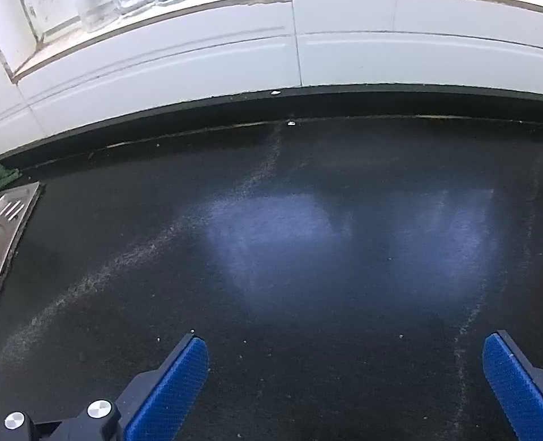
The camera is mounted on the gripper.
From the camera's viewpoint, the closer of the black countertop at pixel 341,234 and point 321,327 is point 321,327.
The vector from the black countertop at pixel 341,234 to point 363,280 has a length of 2.0 inches.
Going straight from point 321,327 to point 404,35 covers 12.9 inches.
